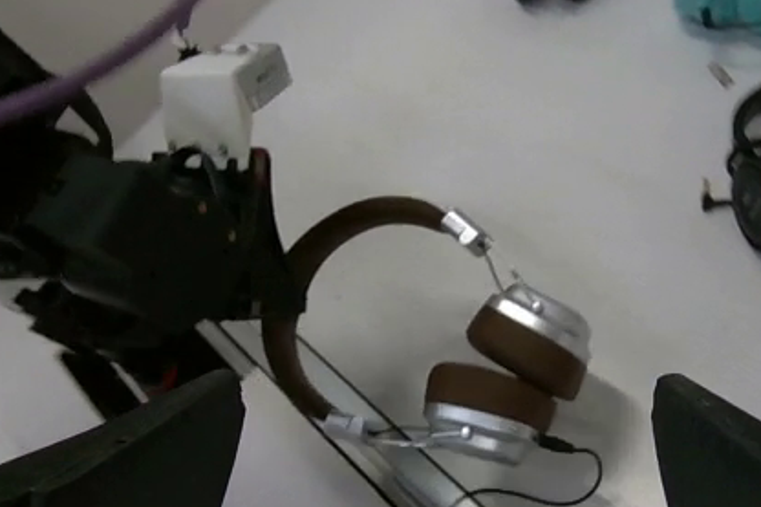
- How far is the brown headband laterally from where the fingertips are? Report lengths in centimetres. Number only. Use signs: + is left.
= 5.6
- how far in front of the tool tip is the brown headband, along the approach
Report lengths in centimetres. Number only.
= 24.8
